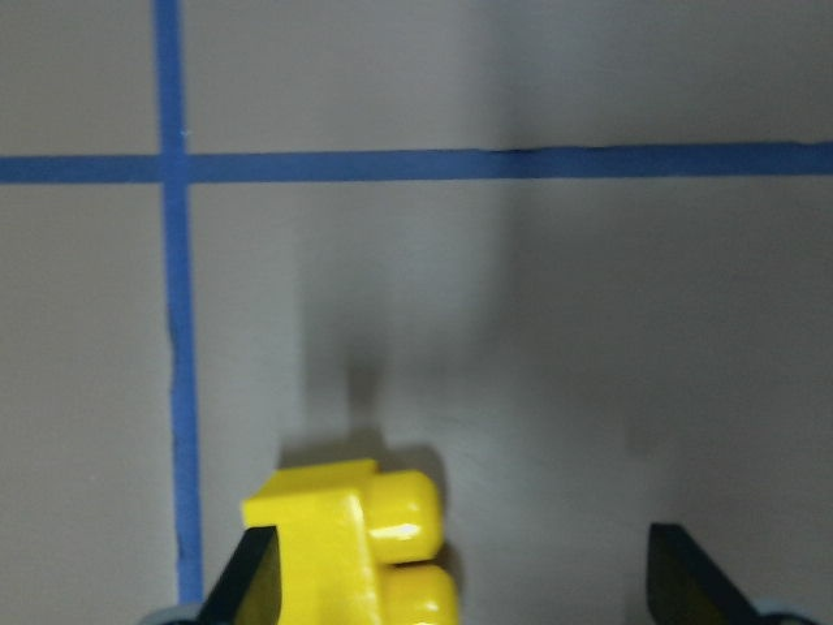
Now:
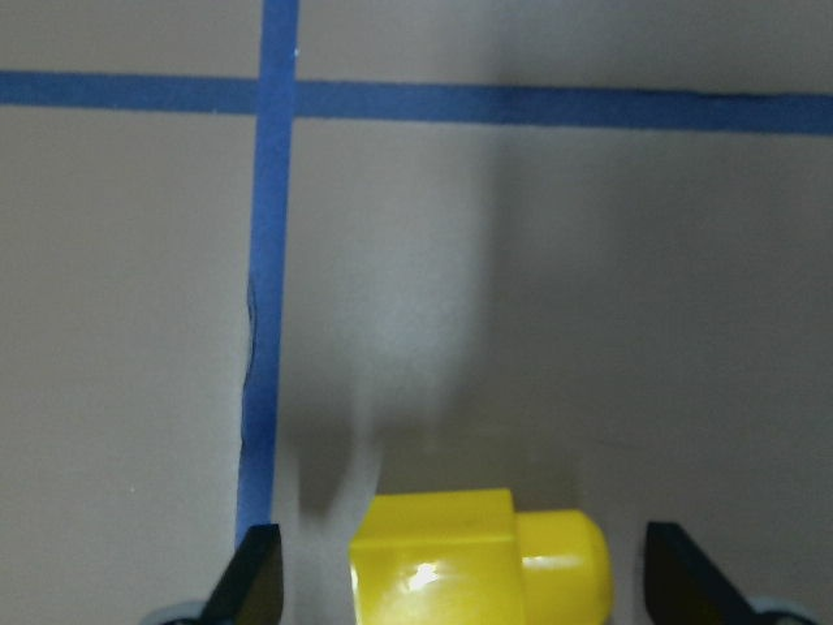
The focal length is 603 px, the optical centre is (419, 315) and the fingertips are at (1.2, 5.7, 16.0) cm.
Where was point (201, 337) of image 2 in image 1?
[134, 356]
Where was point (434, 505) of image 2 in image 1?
[313, 476]
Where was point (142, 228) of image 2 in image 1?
[77, 275]
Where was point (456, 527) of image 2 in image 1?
[322, 490]
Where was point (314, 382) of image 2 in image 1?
[223, 385]
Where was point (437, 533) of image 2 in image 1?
[307, 494]
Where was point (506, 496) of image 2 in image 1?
[370, 465]
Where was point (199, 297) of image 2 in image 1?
[129, 325]
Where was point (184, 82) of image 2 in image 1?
[101, 160]
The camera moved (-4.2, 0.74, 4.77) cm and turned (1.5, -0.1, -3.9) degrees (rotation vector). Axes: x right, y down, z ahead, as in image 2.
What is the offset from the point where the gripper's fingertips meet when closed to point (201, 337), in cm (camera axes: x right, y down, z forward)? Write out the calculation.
Match in image 1: (134, 356)
Lens distortion: small
Corrected for the turn = (134, 356) rotated by (-1.5, 0.1, 3.9) degrees = (132, 352)
Parallax in x = 132 - 201 = -69 px
Pixels from centre = 132 - 419 = -287 px
Depth = (focal length * move right - pixels from centre * move ahead) / parallax = (603 * (-4.2) - (-287) * 4.77) / (-69) = (-2532.6 - (-1368.99)) / (-69) = -1163.61 / (-69) = 16.9 cm
Right of the camera = (x - centre x) * depth / focal length = (201 - 419) * 16.9 / 603 = -6.1 cm
Down from the camera = (y - centre y) * depth / focal length = (337 - 315) * 16.9 / 603 = 0.6 cm
Offset = (right, down, depth) - fingertips = (-6.1, 0.6, 16.9) - (1.2, 5.7, 16.0) = (-7.3, -5.1, 0.9) cm
Would closing now pinch that exact spot? no
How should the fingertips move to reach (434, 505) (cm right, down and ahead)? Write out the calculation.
Match in image 1: (313, 476)
Lens distortion: small
Corrected for the turn = (313, 476) rotated by (-1.5, 0.1, 3.9) degrees = (302, 485)
Parallax in x = 302 - 434 = -132 px
Pixels from centre = 302 - 419 = -117 px
Depth = (focal length * move right - pixels from centre * move ahead) / parallax = (603 * (-4.2) - (-117) * 4.77) / (-132) = (-2532.6 - (-558.09)) / (-132) = -1974.51 / (-132) = 15.0 cm
Right of the camera = (x - centre x) * depth / focal length = (434 - 419) * 15.0 / 603 = 0.4 cm
Down from the camera = (y - centre y) * depth / focal length = (505 - 315) * 15.0 / 603 = 4.7 cm
Offset = (right, down, depth) - fingertips = (0.4, 4.7, 15.0) - (1.2, 5.7, 16.0) = (-0.8, -1.0, -1.0) cm
Would closing now pinch that exact spot? maybe
